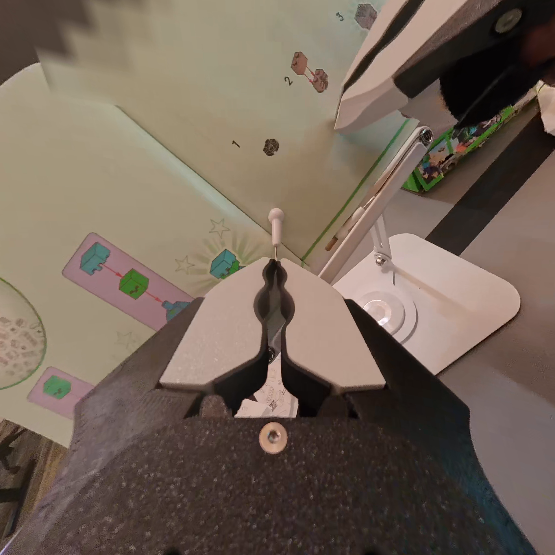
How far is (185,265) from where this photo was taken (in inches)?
5.30

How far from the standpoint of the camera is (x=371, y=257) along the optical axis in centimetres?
34.3

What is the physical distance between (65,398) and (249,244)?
0.14 metres

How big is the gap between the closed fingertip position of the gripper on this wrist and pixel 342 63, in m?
0.14

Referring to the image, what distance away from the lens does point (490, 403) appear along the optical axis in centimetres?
20.0

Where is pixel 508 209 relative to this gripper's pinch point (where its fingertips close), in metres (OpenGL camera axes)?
(0.270, 0.070, -0.127)

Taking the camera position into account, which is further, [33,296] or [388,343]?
[33,296]

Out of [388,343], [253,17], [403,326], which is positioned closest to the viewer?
[388,343]

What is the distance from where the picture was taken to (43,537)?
3.9cm

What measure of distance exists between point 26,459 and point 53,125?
3.99 metres

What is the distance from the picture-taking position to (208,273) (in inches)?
5.42

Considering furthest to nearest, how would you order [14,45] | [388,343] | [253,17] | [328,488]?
1. [253,17]
2. [14,45]
3. [388,343]
4. [328,488]

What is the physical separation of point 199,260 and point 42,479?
10.932 feet

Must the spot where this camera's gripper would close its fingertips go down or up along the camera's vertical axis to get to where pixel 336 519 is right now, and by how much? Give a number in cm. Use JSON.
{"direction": "down", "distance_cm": 5.0}

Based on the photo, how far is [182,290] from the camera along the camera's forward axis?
0.14 meters

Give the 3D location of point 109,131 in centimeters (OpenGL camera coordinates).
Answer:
(-8.8, 7.7, -12.3)

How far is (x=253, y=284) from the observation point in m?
0.10

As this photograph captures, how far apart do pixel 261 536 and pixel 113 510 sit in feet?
0.08

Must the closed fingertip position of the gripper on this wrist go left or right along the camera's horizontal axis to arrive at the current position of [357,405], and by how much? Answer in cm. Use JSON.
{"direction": "right", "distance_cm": 2.2}

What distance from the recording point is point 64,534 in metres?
0.04

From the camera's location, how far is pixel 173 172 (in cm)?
13.3

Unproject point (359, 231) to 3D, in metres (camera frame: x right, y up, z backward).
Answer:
(0.056, 0.031, -0.159)

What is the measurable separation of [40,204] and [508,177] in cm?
44.9

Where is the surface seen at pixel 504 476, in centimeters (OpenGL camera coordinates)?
(17.2, -15.1, -17.7)

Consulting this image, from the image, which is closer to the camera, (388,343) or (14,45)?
(388,343)

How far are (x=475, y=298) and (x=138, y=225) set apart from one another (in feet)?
1.01

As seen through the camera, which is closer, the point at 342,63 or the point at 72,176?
the point at 72,176
